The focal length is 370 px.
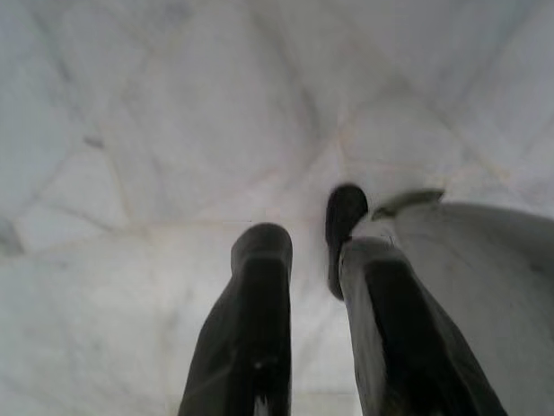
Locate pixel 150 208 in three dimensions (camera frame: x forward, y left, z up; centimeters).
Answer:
(64.4, 22.2, -0.2)

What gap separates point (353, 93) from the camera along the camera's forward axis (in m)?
0.616

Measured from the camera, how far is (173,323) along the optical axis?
2.174 ft

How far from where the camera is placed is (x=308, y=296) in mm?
650

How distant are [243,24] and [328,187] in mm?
309

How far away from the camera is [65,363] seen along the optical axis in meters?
0.674

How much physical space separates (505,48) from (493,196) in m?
0.252

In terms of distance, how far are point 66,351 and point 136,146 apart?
399 mm

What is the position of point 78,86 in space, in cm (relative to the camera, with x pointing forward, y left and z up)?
(62.5, 34.0, 20.7)

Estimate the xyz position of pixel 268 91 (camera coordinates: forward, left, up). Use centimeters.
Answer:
(61.9, 1.5, 19.8)

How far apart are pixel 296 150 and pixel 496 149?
1.141 ft

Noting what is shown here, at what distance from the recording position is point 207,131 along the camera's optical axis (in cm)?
62.8

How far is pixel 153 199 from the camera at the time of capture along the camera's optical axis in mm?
642

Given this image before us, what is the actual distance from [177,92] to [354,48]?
0.309 m

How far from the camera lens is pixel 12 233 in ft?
2.135

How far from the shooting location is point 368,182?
0.629 meters

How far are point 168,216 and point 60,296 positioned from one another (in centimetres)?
24.8

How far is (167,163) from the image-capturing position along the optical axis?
636mm
